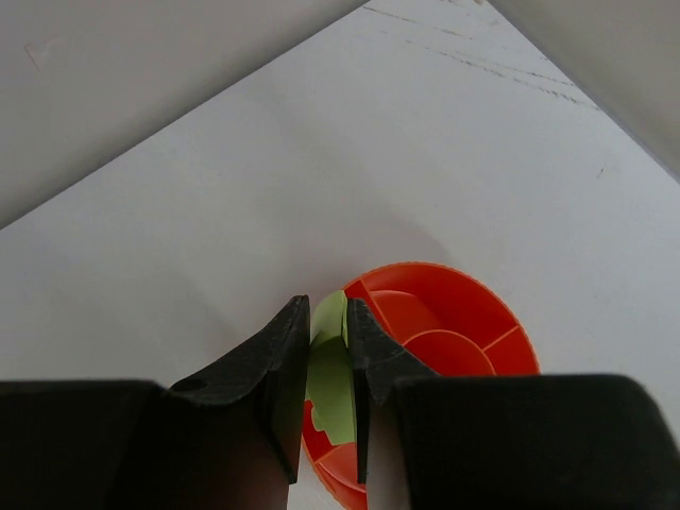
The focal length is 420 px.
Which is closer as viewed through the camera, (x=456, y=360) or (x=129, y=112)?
(x=456, y=360)

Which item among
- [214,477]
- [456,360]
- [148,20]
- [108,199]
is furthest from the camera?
[108,199]

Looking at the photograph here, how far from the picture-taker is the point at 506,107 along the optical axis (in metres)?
0.42

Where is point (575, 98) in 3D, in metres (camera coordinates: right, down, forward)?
(0.249, -0.175, 0.441)

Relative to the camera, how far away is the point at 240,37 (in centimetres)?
36.5

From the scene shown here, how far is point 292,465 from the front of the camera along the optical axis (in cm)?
9.6

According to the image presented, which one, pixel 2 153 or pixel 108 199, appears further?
pixel 108 199

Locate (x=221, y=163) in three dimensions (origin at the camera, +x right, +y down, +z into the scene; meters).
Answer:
(-0.102, -0.082, 0.348)

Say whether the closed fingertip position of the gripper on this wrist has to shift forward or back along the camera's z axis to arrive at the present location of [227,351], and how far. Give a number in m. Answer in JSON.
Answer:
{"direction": "forward", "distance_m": 0.158}

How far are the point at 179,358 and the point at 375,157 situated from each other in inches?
9.21

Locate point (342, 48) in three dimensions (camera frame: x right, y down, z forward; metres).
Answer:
(0.000, -0.208, 0.404)

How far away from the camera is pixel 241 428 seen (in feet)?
0.17

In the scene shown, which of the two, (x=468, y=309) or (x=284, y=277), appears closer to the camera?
(x=468, y=309)

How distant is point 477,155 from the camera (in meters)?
0.40

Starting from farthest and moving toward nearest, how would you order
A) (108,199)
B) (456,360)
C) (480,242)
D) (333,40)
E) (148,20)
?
(333,40) > (480,242) > (108,199) > (148,20) > (456,360)

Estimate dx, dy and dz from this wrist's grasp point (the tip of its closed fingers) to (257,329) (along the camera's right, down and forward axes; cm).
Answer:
(-5.9, 3.6, 16.6)

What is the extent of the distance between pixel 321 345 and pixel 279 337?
36mm

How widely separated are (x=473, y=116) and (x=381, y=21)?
0.14m

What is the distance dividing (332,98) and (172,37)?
14.1 centimetres

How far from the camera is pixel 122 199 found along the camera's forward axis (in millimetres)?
325

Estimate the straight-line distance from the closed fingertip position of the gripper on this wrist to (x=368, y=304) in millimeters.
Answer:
99

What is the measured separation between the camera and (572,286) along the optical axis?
376mm

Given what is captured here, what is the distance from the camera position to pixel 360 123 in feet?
1.26

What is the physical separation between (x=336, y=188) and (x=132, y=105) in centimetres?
17.8

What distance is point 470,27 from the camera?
443mm

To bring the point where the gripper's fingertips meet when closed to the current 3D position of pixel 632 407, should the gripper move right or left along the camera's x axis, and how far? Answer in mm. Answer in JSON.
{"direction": "right", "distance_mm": 29}

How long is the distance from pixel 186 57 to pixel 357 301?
0.30 metres
